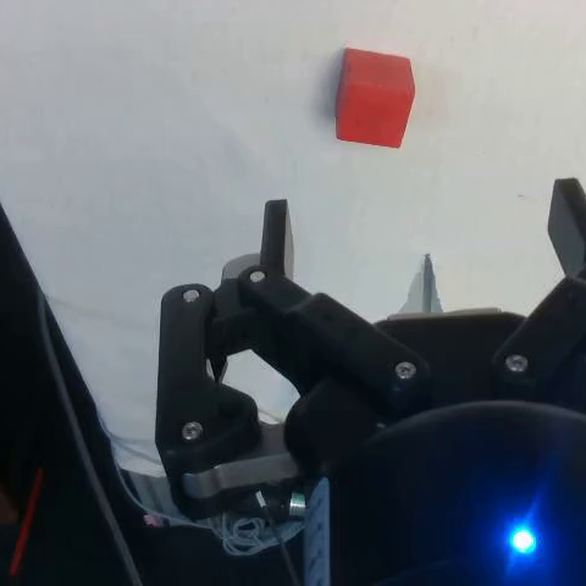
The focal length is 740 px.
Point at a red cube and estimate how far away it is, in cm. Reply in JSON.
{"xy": [375, 97], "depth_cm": 52.8}
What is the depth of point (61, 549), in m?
1.11
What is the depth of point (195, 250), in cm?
70.2
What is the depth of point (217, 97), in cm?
58.6
